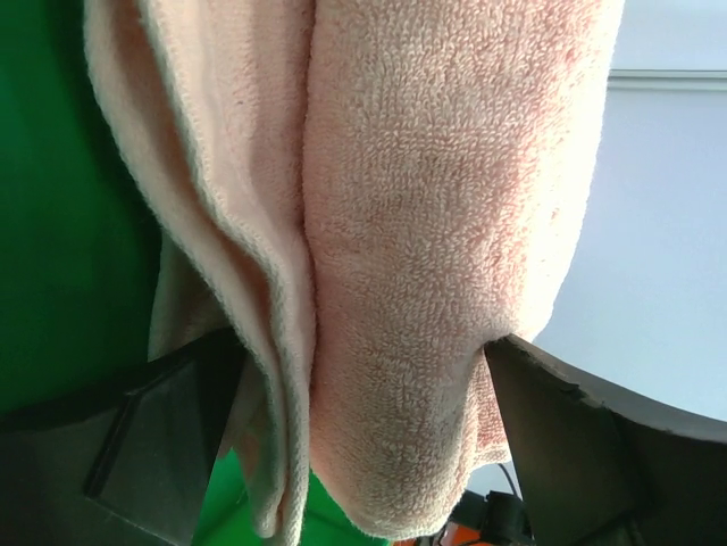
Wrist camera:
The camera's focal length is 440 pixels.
[request] the depth at the point at (222,316) in centimetres?
[reply] 12.5
[request] What's the z-distance of the point at (476,355) from the camera in centimetres?
[reply] 12.0
[request] The point at (261,406) is less than 20 cm from camera, true? Write 1 for yes and 0 for no.
[reply] 1
[request] Judging from the image, how far is the point at (114,184) from the point at (222,316) in centimetres?
[reply] 4.4
[request] Can you see whether the point at (114,184) or the point at (668,216) is farther from the camera?
[reply] point at (668,216)
[request] What's the distance between the point at (151,81) and the point at (668,216) in centimetres?
[reply] 97.9
